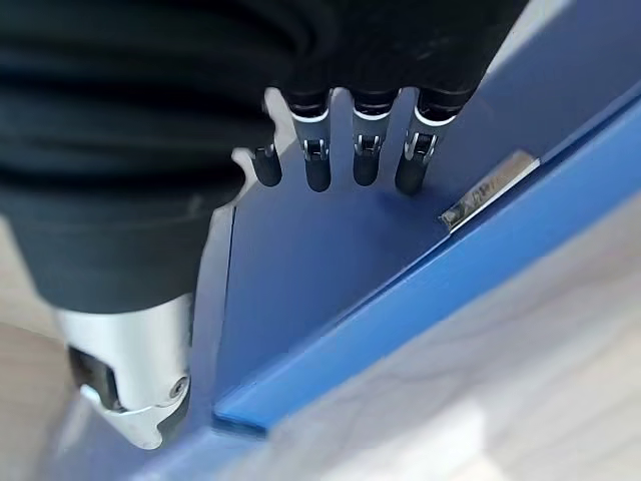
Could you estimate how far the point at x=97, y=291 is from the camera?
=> 6.2 cm
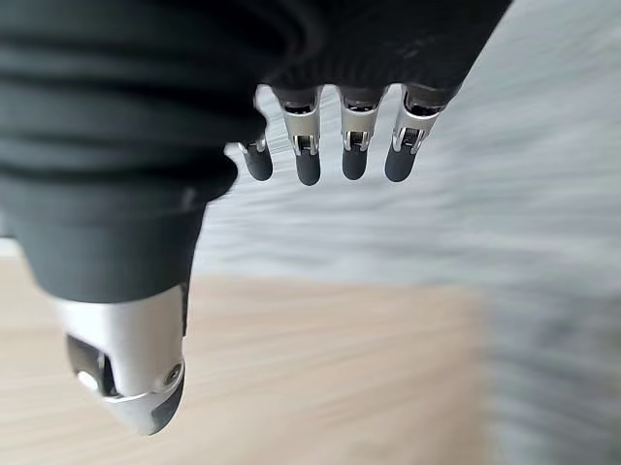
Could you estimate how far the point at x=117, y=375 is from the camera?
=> 8.4 cm
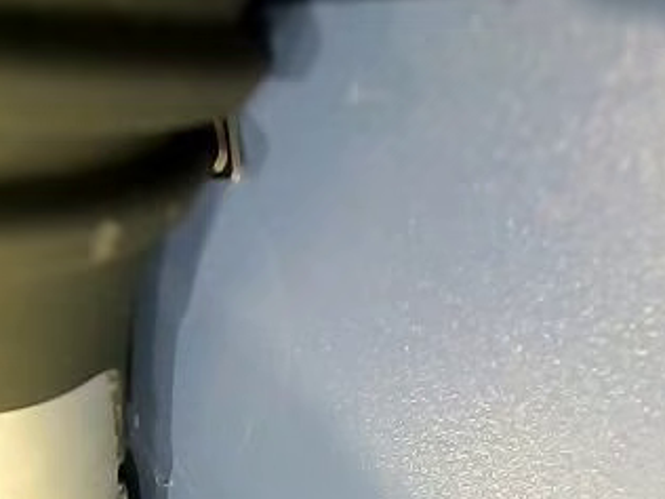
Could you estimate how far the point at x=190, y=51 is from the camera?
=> 8.0 cm
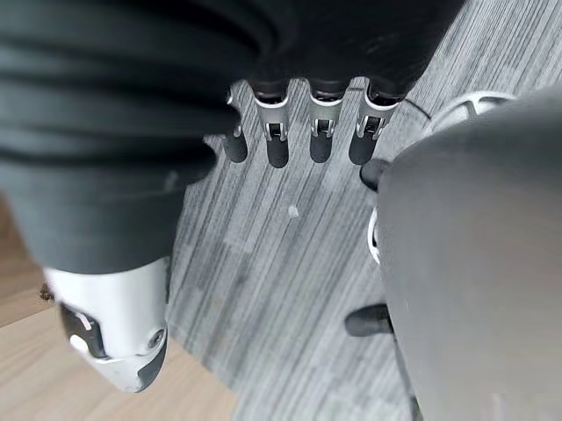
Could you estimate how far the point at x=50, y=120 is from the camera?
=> 4.5 cm
